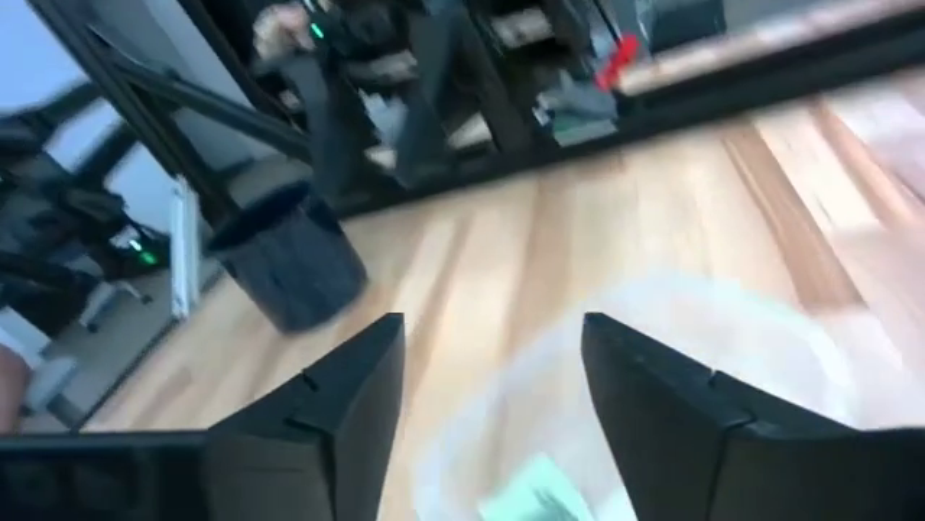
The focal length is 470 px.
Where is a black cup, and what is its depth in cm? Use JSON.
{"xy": [281, 246], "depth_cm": 32.5}
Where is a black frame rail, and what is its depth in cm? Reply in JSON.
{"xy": [878, 48], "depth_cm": 32.4}
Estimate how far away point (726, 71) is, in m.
0.384
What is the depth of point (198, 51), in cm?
374.3
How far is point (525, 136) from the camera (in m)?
0.407
